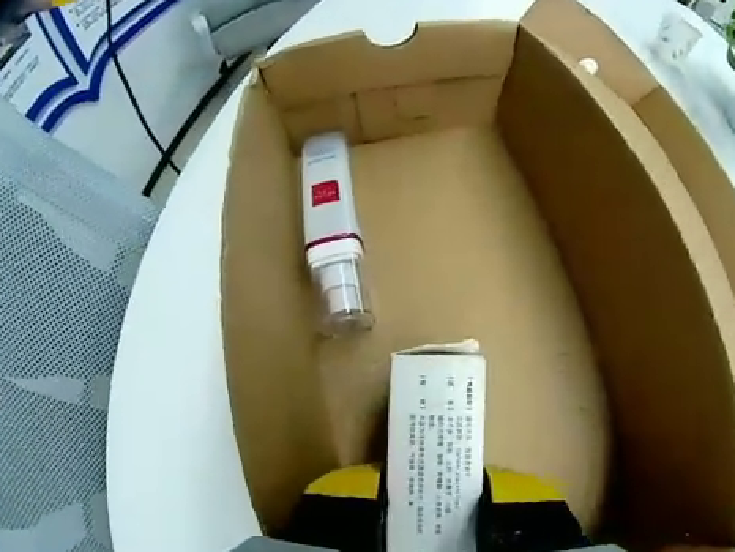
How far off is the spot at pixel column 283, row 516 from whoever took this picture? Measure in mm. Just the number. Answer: 77
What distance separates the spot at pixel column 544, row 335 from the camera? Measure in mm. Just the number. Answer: 154
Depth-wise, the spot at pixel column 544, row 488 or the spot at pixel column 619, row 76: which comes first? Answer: spot at pixel column 544, row 488
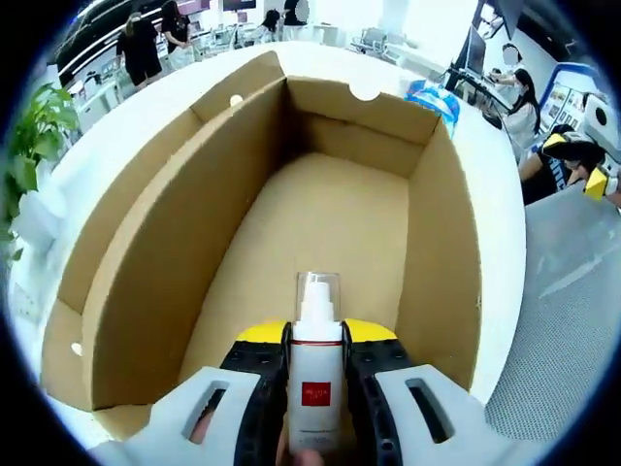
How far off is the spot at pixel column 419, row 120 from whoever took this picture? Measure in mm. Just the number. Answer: 151
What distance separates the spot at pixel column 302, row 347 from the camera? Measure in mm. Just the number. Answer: 94
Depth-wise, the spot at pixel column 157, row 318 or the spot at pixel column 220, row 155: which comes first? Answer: spot at pixel column 157, row 318
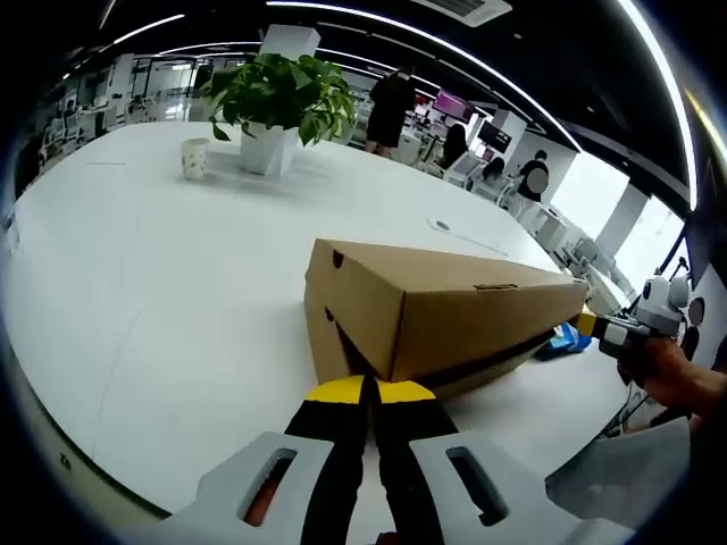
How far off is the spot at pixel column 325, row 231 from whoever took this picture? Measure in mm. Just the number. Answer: 398
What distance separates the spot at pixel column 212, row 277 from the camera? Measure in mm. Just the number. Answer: 245
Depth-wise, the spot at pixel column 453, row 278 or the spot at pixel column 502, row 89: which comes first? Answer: spot at pixel column 453, row 278
